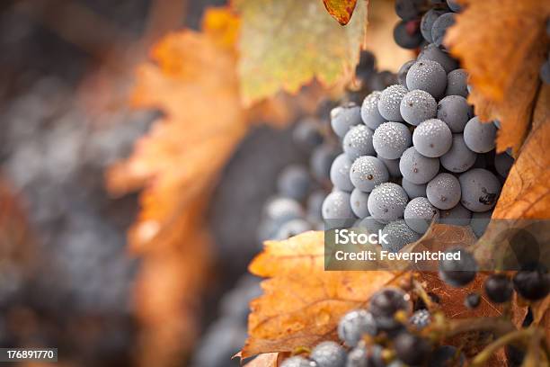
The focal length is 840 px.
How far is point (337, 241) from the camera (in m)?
0.272
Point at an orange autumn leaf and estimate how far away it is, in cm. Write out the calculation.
Pixel: (303, 296)
Opposite edges: (242, 350), (394, 273)
Span in pixels = sqrt((394 - 242)^2 + (350 - 273)^2) = 170 px
Physical span: about 5.4 cm
Distance from the camera = focal length * physical span / span in pixels = 840 * 5.4 / 170 = 26.7 cm
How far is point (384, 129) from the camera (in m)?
0.266
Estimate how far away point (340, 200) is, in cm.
28.5
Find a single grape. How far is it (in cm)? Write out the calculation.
Pixel: (479, 190)
Opposite edges: (474, 168), (483, 210)
Span in pixels = sqrt((483 - 474)^2 + (210 - 168)^2) = 43 px
Physical span: about 1.3 cm
Distance from the camera = focal length * physical span / span in pixels = 840 * 1.3 / 43 = 25.4 cm
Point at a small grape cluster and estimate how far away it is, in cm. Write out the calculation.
Pixel: (415, 155)
Opposite edges: (370, 230), (465, 72)
Span in pixels = sqrt((465 - 370)^2 + (230 - 72)^2) = 184 px
Physical span: about 5.8 cm
Distance from the camera = focal length * physical span / span in pixels = 840 * 5.8 / 184 = 26.5 cm
